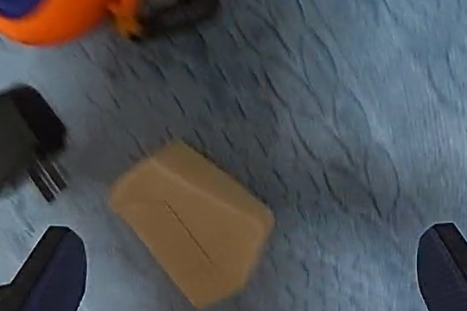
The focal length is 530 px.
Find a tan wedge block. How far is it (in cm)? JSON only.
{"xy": [195, 232], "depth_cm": 18.5}
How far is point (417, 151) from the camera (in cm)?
15.7
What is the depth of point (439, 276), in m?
0.095
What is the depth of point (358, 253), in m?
0.173
